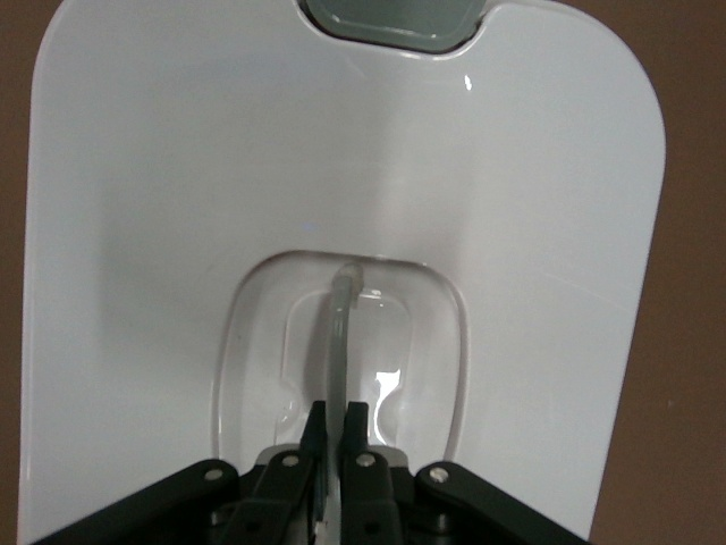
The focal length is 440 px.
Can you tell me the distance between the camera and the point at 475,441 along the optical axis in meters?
0.17

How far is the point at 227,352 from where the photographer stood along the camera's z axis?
167 millimetres

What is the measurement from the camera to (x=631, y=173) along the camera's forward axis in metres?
0.16

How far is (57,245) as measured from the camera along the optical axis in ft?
0.51

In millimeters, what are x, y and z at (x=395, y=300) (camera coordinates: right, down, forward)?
(11, 9, 166)

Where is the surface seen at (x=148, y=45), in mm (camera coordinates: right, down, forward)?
(-74, -78, 148)

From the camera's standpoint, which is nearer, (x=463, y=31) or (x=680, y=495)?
(x=463, y=31)

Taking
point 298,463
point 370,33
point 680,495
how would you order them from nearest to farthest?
point 298,463
point 370,33
point 680,495

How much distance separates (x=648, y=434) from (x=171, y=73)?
0.40 metres

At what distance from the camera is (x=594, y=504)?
0.19 metres

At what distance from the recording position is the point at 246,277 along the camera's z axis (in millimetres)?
162

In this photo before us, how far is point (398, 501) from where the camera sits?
106 mm

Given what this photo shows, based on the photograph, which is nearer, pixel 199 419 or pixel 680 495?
pixel 199 419

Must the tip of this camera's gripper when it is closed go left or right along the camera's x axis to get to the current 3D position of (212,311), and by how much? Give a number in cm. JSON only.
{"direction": "left", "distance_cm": 4.7}

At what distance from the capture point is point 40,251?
6.13 inches

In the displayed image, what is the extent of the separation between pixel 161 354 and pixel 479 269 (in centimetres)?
12.2

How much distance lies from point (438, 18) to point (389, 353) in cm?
11.9

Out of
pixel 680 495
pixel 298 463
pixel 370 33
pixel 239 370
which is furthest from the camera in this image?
pixel 680 495

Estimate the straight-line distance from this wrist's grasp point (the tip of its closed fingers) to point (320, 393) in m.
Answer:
0.02

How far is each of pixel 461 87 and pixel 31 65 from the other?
15.4 centimetres

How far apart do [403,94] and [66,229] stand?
12.9 cm

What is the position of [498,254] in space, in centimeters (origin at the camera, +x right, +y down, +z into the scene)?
(4.9, -0.8, 16.4)

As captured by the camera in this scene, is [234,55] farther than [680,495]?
No

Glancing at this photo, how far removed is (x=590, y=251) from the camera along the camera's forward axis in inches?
6.63

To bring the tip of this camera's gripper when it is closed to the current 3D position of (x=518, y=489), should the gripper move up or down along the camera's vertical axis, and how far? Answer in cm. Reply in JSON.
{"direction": "down", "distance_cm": 2.8}

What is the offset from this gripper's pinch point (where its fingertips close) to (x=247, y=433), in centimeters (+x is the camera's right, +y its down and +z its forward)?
(-3.6, -0.1, 0.7)

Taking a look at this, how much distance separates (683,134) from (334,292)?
10.98 inches
